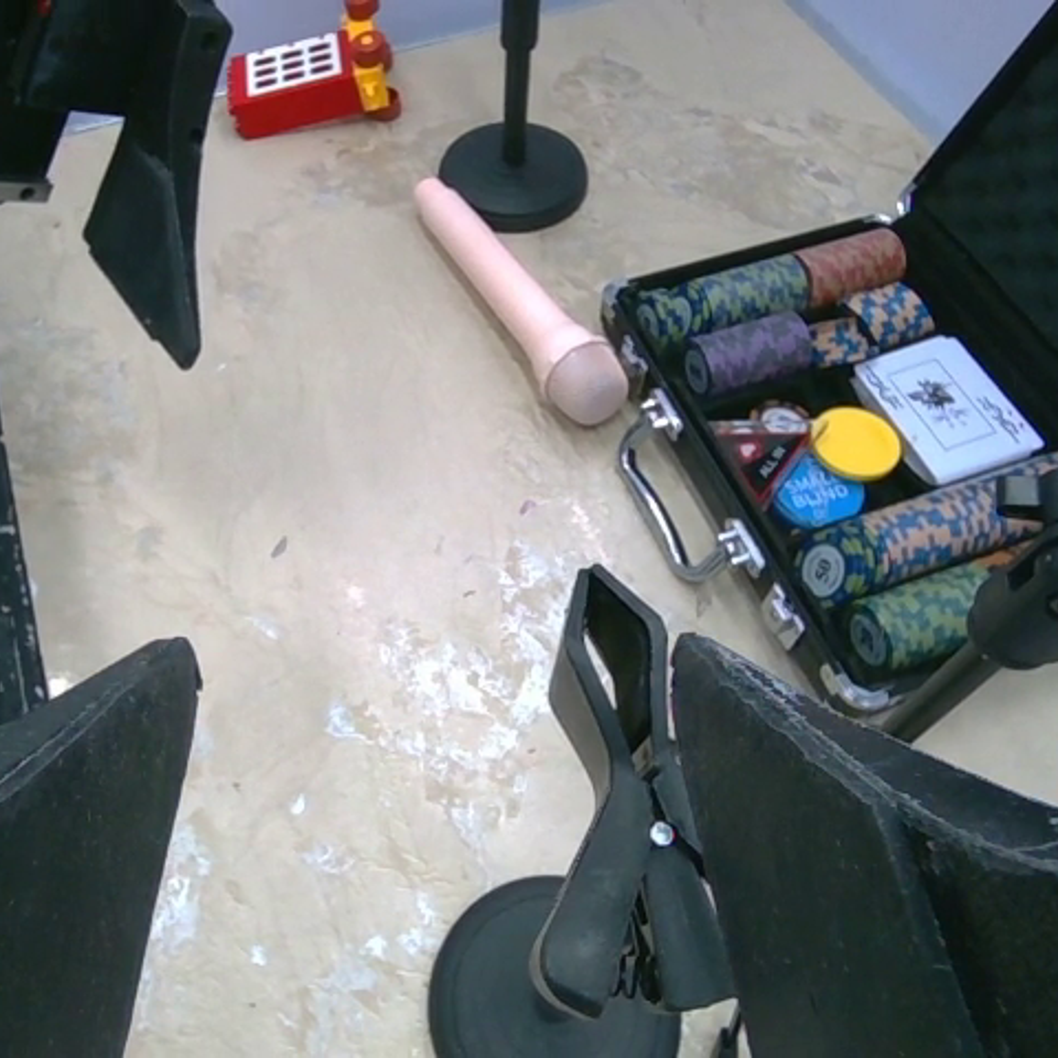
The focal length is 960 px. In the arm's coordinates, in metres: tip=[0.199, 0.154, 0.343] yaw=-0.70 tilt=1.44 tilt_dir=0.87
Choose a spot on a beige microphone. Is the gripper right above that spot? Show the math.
Beige microphone: at (574, 358)
Going straight down, the gripper lands at: (456, 1047)
Gap right in the picture ≈ 0.074 m
Gap up in the picture ≈ 0.348 m
Picture right, in the arm's axes = (cos(yaw), sin(yaw)) = (cos(-0.70), sin(-0.70)) = (0.765, -0.644)
Picture up, in the arm's axes = (-sin(yaw), cos(yaw)) = (0.644, 0.765)
Move = gap right · picture right + gap up · picture up = 0.074 · (0.765, -0.644) + 0.348 · (0.644, 0.765) = (0.281, 0.219) m
Target = tip + move = (0.199, 0.154) + (0.281, 0.219) = (0.480, 0.373) m
Length of the move = √(0.281² + 0.219²) = 0.356 m
Lined up (within 0.02 m)? 0.356 ≥ 0.02, so no
